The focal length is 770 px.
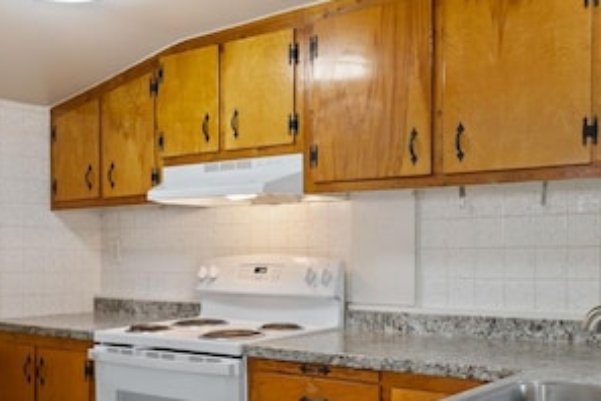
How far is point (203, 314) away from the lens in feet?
11.9

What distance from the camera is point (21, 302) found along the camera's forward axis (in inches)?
153

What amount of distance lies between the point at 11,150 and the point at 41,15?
1087 mm

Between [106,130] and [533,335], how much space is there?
2.20 meters

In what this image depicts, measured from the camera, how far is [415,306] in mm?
2981

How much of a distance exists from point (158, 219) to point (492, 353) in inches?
83.0

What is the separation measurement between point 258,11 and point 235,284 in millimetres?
1207

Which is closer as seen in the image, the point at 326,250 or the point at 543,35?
the point at 543,35

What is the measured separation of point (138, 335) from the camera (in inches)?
117

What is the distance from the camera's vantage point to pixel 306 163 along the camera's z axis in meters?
2.91

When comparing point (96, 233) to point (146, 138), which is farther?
point (96, 233)

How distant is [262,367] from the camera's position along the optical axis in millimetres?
2638

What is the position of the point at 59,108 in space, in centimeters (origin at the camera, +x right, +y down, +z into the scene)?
(-124, -47, 402)

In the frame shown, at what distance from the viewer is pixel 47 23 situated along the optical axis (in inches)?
122

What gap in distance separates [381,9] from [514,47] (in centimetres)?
54

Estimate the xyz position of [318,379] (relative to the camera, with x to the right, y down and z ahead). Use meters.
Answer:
(0.06, 0.59, 2.50)

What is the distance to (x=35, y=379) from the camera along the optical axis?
11.3 ft

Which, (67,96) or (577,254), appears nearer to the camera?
(577,254)

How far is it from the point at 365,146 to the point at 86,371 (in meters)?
1.53

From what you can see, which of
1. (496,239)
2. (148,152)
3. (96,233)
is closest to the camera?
(496,239)

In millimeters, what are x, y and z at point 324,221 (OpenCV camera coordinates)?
(107, 93, 3298)

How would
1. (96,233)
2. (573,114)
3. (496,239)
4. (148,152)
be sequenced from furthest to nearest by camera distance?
1. (96,233)
2. (148,152)
3. (496,239)
4. (573,114)

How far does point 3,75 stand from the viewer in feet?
11.6
